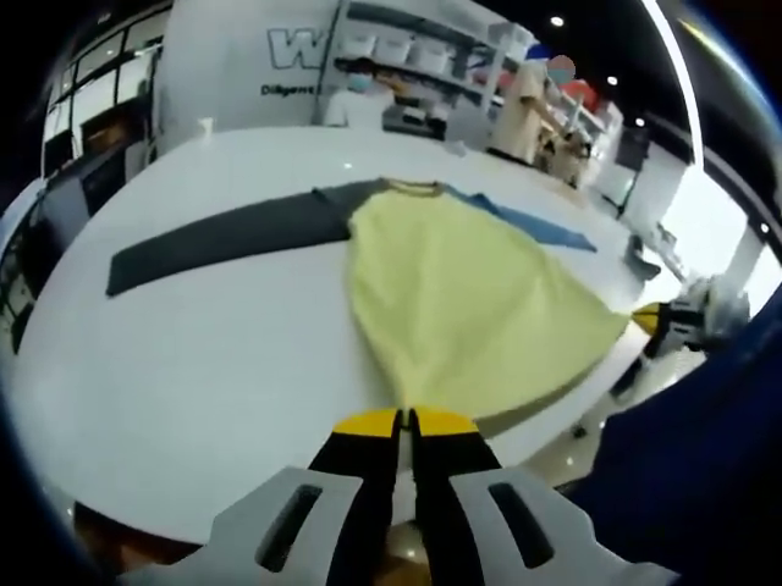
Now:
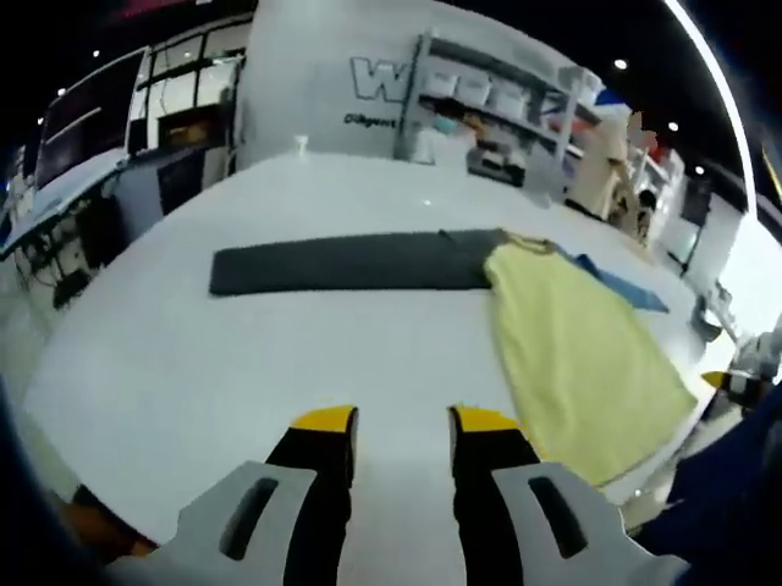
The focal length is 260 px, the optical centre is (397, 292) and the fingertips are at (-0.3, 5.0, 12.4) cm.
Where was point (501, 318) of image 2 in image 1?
[356, 266]
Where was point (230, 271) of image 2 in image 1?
[124, 268]
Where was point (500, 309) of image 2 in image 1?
[356, 258]
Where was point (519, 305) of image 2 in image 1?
[381, 251]
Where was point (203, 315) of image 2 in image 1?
[103, 317]
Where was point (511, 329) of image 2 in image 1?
[364, 275]
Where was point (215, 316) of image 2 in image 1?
[111, 313]
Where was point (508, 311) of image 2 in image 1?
[364, 259]
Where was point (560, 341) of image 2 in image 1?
[429, 279]
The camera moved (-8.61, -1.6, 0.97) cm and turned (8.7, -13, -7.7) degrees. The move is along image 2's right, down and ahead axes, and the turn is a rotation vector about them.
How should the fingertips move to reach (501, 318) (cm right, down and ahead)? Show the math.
In image 1: (356, 266)
Lens distortion: too large to triangulate
Estimated depth ≈ 24.7 cm
Right of the camera ≈ 10.5 cm
Down from the camera ≈ 2.6 cm
Offset = (right, down, depth) - fingertips = (10.5, 2.6, 24.7) - (-0.3, 5.0, 12.4) = (10.8, -2.4, 12.3) cm
Between the fingers? no
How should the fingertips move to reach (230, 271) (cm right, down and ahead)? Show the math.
In image 1: (124, 268)
Lens distortion: too large to triangulate
Estimated depth ≈ 24.1 cm
Right of the camera ≈ -18.2 cm
Down from the camera ≈ -2.2 cm
Offset = (right, down, depth) - fingertips = (-18.2, -2.2, 24.1) - (-0.3, 5.0, 12.4) = (-17.9, -7.2, 11.7) cm
Between the fingers? no
